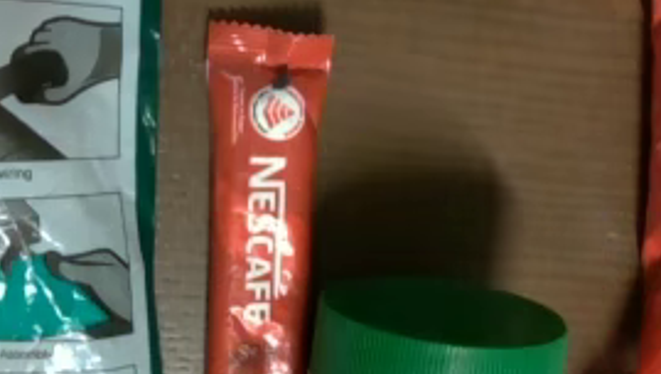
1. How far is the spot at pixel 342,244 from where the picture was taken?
Roughly 23.7 cm from the viewpoint.
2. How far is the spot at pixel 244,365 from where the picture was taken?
Roughly 22.3 cm from the viewpoint.
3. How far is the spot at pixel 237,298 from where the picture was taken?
Roughly 21.9 cm from the viewpoint.
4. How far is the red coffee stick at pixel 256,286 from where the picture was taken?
Roughly 21.9 cm from the viewpoint.
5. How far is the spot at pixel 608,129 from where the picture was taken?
Roughly 25.5 cm from the viewpoint.
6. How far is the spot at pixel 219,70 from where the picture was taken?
Roughly 21.2 cm from the viewpoint.
